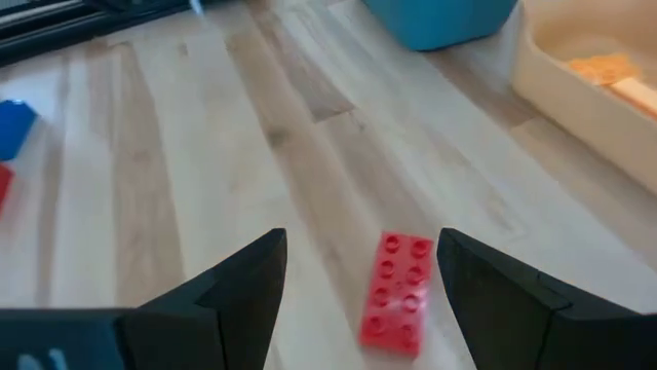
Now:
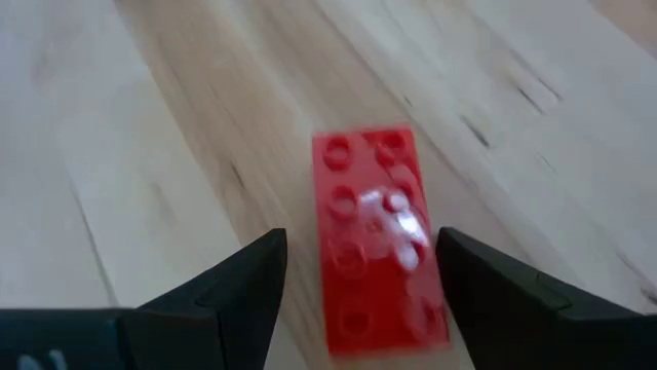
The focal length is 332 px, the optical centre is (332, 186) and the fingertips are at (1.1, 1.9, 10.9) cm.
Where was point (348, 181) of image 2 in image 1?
[392, 259]
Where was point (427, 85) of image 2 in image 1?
[446, 215]
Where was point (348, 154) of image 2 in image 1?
[396, 246]
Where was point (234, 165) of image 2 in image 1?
[334, 250]
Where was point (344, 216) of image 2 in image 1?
[385, 275]
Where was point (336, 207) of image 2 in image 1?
[382, 269]
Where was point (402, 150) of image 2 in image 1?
[425, 251]
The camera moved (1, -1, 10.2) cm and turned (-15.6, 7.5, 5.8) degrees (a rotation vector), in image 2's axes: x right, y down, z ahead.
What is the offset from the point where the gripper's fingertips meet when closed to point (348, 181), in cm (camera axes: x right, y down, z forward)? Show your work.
In image 1: (392, 259)
Lens distortion: small, but the point shifts too little to triangulate reliably
Estimated depth: about 9.8 cm
Right of the camera = (x - centre x) * depth / focal length = (348 - 332) * 9.8 / 332 = 0.5 cm
Down from the camera = (y - centre y) * depth / focal length = (181 - 186) * 9.8 / 332 = -0.1 cm
Offset = (right, down, depth) - fingertips = (0.5, -0.1, 9.8) - (1.1, 1.9, 10.9) = (-0.6, -2.0, -1.1) cm
Between the fingers? no
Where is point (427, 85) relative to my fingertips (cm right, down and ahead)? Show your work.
In image 1: (446, 215)
Lens distortion: small
With the camera's turn undone = (446, 215) rotated by (15.6, -7.5, -5.8) degrees = (398, 115)
Parallax in y = 115 - 85 = 30 px
Pixels from centre = 115 - 186 = -71 px
Depth = (focal length * move down - pixels from centre * move ahead) / parallax = (332 * (-1) - (-71) * 10.2) / 30 = (-332 - (-724.2)) / 30 = 392.2 / 30 = 13.1 cm
Right of the camera = (x - centre x) * depth / focal length = (427 - 332) * 13.1 / 332 = 3.7 cm
Down from the camera = (y - centre y) * depth / focal length = (85 - 186) * 13.1 / 332 = -4.0 cm
Offset = (right, down, depth) - fingertips = (3.7, -4.0, 13.1) - (1.1, 1.9, 10.9) = (2.6, -5.9, 2.2) cm
Between the fingers? no
